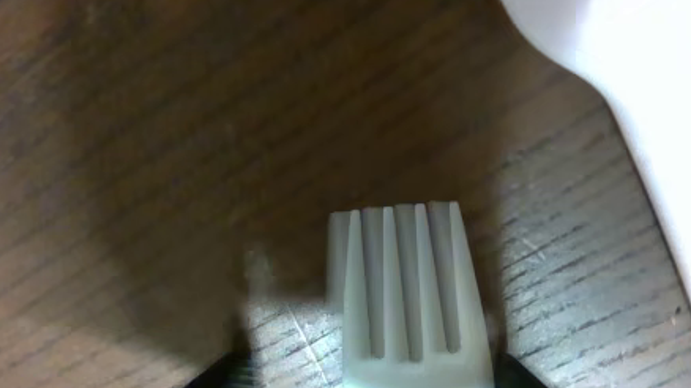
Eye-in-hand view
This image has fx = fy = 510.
When point (549,51) and point (81,278) are compared by camera distance, the farther is point (81,278).
Looking through the camera, point (418,213) is about 7.9 centimeters away.
From point (201,210) to point (7,109) it is 3.2 centimeters.
A straight line from point (81,278) to point (21,33) would be 4.0 centimeters long.
